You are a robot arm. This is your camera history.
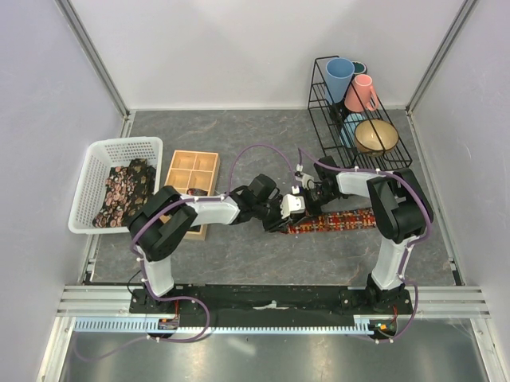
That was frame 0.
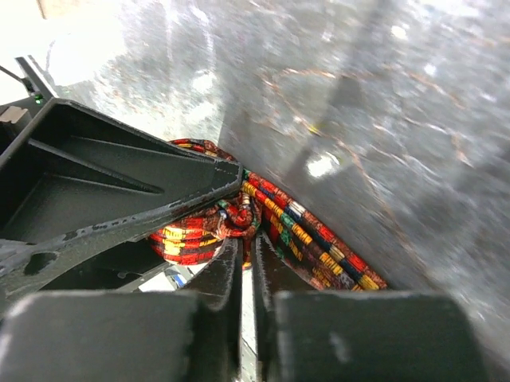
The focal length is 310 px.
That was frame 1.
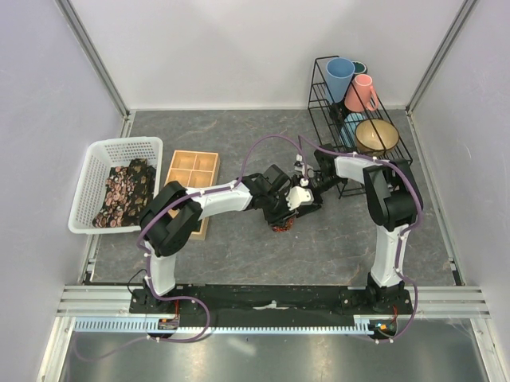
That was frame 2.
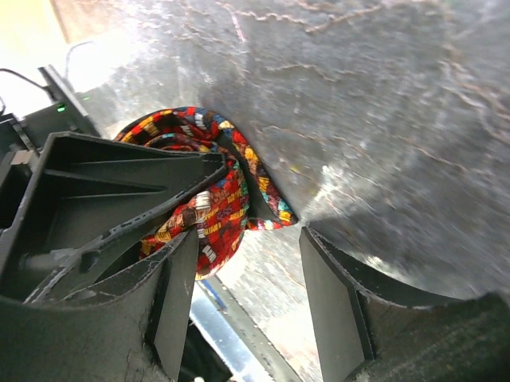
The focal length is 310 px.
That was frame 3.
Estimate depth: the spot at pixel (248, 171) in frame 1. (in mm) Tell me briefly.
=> I'd estimate 141 mm.
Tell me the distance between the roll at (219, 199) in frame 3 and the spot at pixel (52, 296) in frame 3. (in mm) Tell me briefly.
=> 75 mm
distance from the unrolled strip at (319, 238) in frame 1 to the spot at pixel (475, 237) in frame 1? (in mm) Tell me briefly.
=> Approximately 51 mm.
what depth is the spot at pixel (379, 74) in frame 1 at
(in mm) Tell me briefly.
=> 76 mm, roughly.
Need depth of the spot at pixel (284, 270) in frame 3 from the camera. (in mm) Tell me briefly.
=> The depth is 197 mm.
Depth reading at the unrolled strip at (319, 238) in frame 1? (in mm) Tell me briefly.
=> It's 118 mm away.
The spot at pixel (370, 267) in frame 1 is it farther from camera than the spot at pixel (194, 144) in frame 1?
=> no
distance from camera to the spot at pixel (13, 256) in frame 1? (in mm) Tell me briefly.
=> It's roughly 88 mm from the lens.
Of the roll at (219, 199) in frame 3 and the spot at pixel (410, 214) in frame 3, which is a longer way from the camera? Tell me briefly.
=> the roll at (219, 199) in frame 3
